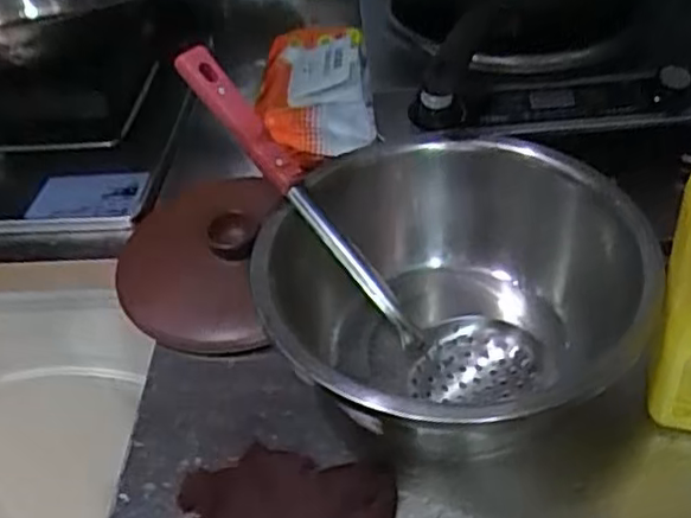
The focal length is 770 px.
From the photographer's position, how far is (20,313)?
75.6 centimetres

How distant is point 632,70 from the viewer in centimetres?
73.5

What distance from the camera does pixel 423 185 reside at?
66.1 cm

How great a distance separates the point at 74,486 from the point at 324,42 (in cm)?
57.3

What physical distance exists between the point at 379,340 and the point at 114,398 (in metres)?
0.363

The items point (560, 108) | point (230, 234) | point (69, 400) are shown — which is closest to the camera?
point (230, 234)

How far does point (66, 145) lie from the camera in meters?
0.798

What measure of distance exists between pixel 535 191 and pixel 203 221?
0.278 meters

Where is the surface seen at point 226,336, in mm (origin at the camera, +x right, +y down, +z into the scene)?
(-91, 60, 612)

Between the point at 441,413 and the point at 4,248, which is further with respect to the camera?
the point at 4,248

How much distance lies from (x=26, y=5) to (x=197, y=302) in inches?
11.84

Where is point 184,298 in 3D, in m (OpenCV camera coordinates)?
(-0.129, 0.031, 0.638)

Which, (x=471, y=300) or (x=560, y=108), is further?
(x=560, y=108)

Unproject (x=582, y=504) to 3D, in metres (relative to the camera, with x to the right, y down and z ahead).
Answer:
(0.164, 0.170, 0.522)

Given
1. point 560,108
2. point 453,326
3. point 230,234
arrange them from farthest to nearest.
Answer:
point 560,108
point 230,234
point 453,326

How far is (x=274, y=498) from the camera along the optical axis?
0.500 metres

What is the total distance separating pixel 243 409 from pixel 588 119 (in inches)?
15.79

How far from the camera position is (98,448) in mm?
881

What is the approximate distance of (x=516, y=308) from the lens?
1.940 feet

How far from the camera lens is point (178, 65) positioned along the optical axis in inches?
21.97

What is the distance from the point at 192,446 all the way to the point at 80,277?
23.6 centimetres

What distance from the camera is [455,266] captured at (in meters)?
0.648

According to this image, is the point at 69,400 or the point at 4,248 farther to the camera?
the point at 69,400
